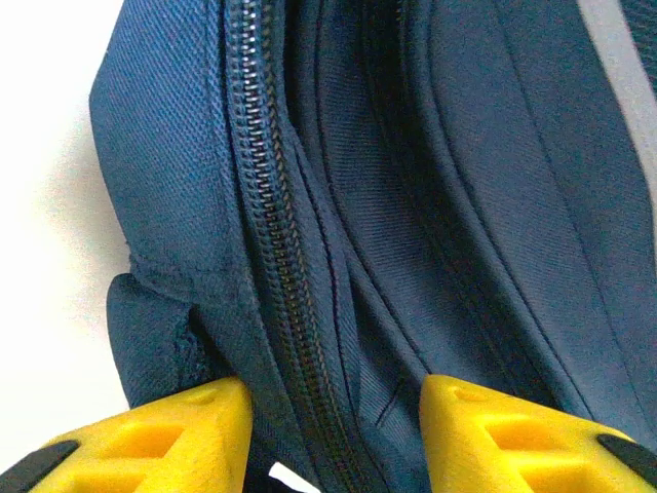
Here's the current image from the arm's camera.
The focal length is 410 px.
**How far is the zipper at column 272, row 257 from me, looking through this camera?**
2.8 in

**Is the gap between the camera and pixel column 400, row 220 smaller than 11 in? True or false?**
true

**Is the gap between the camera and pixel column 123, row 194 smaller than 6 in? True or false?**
true

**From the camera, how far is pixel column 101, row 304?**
4.9 in

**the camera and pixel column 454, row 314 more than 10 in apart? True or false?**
false

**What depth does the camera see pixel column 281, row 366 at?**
3.1 in

